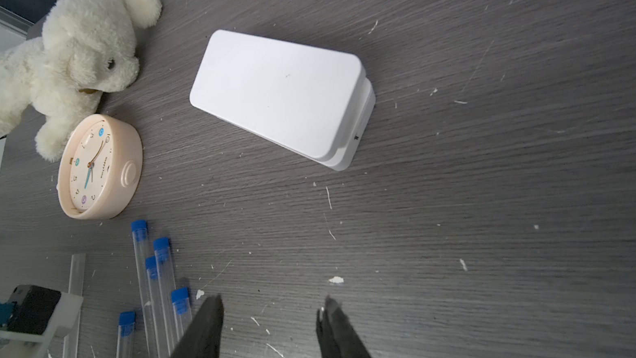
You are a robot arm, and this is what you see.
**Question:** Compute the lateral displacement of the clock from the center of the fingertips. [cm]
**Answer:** Left: 22 cm.

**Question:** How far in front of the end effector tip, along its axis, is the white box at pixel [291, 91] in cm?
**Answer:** 12 cm.

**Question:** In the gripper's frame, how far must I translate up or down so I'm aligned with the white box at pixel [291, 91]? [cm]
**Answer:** Up: 4 cm.

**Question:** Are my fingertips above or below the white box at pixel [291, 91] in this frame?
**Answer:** Below.

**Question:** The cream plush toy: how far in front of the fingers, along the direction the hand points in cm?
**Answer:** 24 cm.

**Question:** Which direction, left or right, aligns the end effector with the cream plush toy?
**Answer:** Left.

